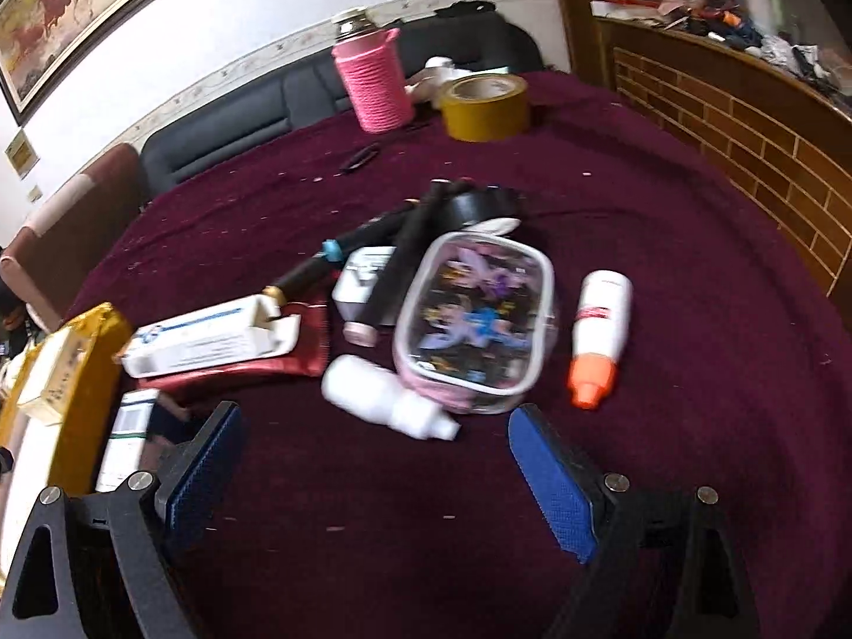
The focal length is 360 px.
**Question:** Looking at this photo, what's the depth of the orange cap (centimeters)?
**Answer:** 13.8 centimeters

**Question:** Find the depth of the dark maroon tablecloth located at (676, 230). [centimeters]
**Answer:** 19.0 centimeters

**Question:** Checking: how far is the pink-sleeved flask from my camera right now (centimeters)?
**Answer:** 40.3 centimeters

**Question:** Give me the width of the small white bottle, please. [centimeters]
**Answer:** 2.3 centimeters

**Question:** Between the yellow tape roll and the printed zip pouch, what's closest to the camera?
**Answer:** the printed zip pouch

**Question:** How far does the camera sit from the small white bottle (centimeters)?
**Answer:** 16.2 centimeters

